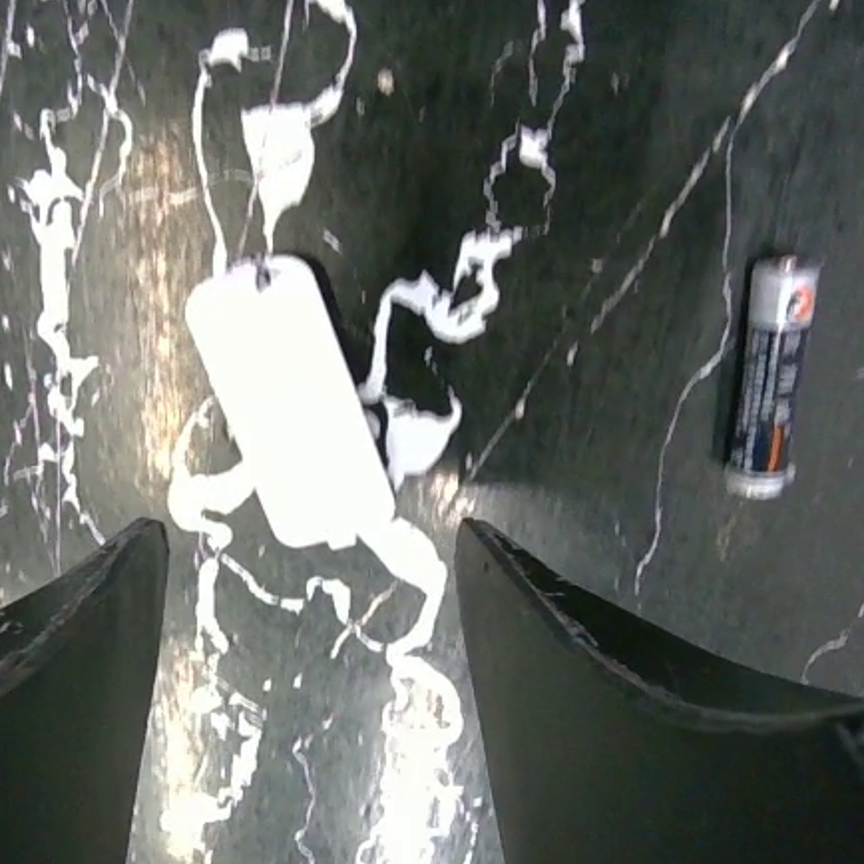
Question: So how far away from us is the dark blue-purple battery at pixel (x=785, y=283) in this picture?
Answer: Maybe 0.130 m.

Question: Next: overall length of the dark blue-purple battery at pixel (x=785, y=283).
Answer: Looks like 0.044 m.

